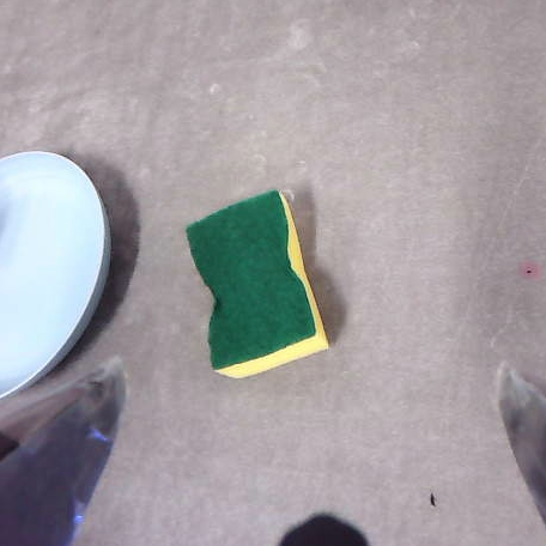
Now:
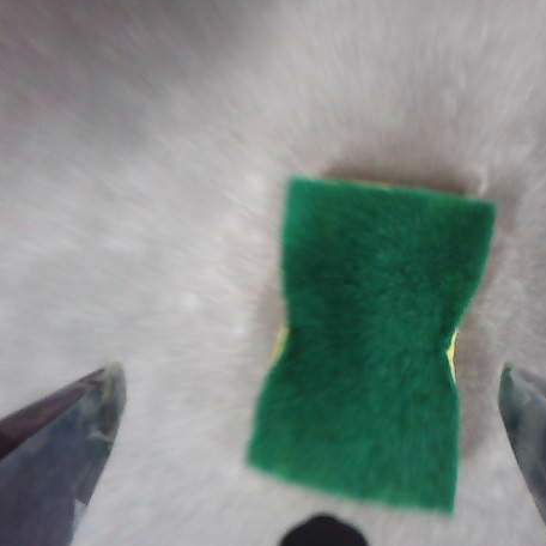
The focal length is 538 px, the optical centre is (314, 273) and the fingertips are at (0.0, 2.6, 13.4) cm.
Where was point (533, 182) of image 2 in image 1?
[314, 183]
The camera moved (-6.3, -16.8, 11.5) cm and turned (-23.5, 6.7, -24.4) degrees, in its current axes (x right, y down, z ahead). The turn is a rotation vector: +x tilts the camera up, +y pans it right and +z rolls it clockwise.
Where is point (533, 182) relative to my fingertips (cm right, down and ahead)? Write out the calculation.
Same point in image 1: (314, 183)
Lens distortion: small
With the camera's turn undone = (314, 183) rotated by (23.5, -6.7, 24.4) degrees = (343, -74)
Parallax in y = -74 - 182 = -256 px
Pixels from centre = -74 - 273 = -347 px
Depth = (focal length * move down - pixels from centre * move ahead) / parallax = (538 * (-16.8) - (-347) * 11.5) / (-256) = (-9038.4 - (-3990.5)) / (-256) = -5047.9 / (-256) = 19.7 cm
Right of the camera = (x - centre x) * depth / focal length = (533 - 314) * 19.7 / 538 = 8.0 cm
Down from the camera = (y - centre y) * depth / focal length = (182 - 273) * 19.7 / 538 = -3.3 cm
From the fingertips = (right, down, depth) - fingertips = (8.0, -3.3, 19.7) - (0.0, 2.6, 13.4) = (8.0, -5.9, 6.3) cm
Is that point where the fingertips would close? no
